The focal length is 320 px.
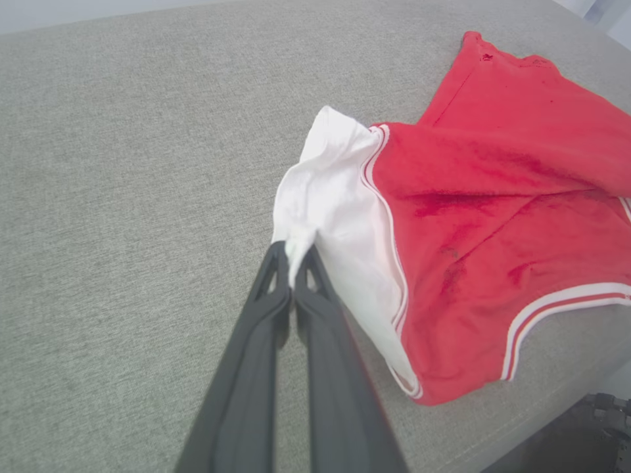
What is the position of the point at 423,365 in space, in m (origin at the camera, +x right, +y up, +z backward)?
(0.061, -0.073, -0.184)

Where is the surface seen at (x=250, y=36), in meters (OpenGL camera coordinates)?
(-0.067, 0.207, -0.320)

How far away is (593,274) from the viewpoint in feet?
0.746

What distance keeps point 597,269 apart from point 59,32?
0.527m

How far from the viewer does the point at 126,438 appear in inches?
6.19

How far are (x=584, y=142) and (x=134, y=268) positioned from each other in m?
0.360

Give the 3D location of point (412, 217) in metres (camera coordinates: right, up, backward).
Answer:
(0.068, 0.013, -0.226)

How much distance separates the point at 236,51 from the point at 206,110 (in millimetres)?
92

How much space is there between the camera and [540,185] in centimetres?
24.1

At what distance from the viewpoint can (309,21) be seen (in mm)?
352

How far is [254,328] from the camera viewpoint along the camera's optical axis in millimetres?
71

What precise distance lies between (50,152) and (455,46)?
0.408m

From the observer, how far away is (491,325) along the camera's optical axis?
201mm

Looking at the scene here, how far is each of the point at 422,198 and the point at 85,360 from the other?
0.230 m

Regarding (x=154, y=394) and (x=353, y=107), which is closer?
(x=154, y=394)

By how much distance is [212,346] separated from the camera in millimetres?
180

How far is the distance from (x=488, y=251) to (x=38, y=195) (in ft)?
1.002

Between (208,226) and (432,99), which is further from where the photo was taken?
(432,99)

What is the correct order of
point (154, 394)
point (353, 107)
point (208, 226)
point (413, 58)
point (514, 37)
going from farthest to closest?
point (514, 37) → point (413, 58) → point (353, 107) → point (208, 226) → point (154, 394)

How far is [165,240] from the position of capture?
0.200m

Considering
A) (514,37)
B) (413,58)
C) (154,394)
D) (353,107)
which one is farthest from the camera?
(514,37)

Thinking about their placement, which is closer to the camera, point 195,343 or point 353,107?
point 195,343

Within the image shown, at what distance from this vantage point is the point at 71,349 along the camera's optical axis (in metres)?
0.167
